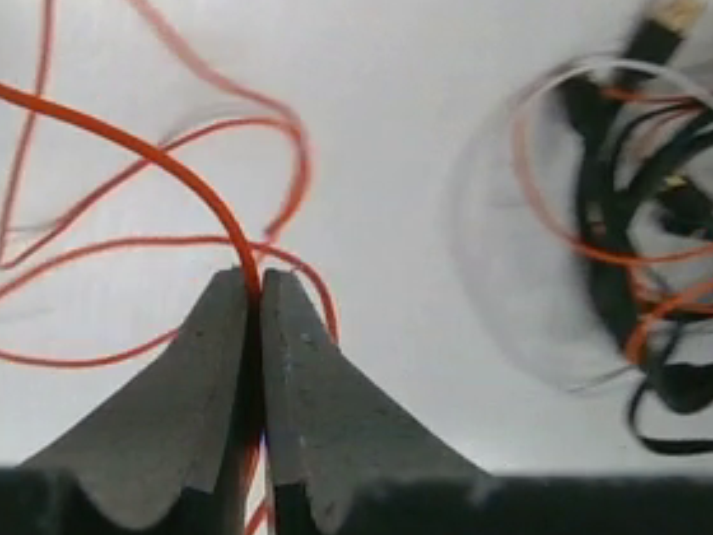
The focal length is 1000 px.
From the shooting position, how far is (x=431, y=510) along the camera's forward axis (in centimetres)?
3.4

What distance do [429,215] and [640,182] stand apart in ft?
0.26

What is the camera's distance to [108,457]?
0.08 metres

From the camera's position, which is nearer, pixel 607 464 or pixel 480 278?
pixel 480 278

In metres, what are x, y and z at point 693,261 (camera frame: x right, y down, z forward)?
(0.133, -0.003, 0.411)

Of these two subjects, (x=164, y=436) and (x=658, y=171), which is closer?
(x=164, y=436)

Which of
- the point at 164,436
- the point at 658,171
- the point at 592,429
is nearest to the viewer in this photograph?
the point at 164,436

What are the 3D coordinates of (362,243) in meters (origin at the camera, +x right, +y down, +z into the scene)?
(0.002, -0.009, 0.339)

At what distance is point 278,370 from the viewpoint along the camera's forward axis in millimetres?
102

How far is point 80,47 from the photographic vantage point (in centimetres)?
26.6

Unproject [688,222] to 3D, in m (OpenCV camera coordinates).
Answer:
(0.128, -0.018, 0.398)

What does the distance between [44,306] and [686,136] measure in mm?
231

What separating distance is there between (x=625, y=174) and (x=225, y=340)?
288 millimetres

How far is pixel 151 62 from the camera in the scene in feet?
0.91

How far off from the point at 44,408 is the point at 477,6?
18.7 cm

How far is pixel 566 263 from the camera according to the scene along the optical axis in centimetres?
39.0

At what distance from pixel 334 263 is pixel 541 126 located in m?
0.09

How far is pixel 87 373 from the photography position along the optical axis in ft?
1.01

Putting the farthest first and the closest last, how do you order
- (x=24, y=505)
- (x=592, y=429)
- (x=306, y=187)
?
(x=592, y=429)
(x=306, y=187)
(x=24, y=505)

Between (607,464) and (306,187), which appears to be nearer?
(306,187)

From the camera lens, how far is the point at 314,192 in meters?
0.32

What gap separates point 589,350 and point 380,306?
0.350ft

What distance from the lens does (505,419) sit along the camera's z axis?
1.337 ft
